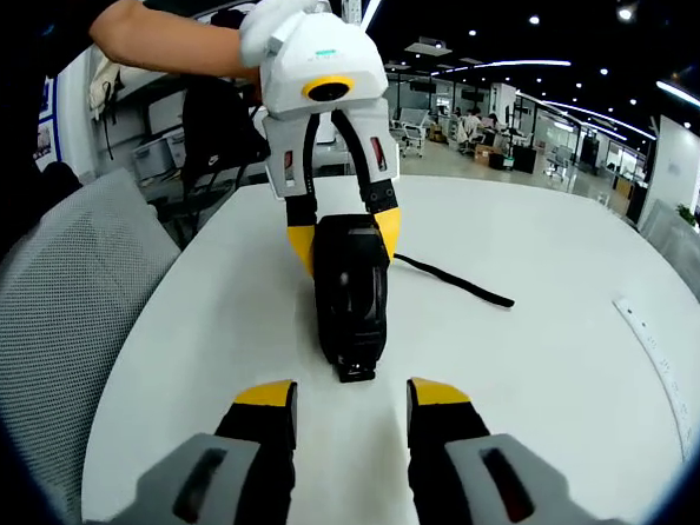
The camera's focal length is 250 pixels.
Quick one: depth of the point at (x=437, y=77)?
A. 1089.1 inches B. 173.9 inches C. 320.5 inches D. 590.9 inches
B.

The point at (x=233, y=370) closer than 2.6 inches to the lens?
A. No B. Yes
A.

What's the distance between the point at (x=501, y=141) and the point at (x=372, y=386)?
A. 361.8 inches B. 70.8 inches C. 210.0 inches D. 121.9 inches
C.

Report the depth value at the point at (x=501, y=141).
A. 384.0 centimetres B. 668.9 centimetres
A.

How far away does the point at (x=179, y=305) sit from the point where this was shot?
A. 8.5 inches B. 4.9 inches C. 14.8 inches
A.

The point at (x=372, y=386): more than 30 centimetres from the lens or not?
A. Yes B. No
B.

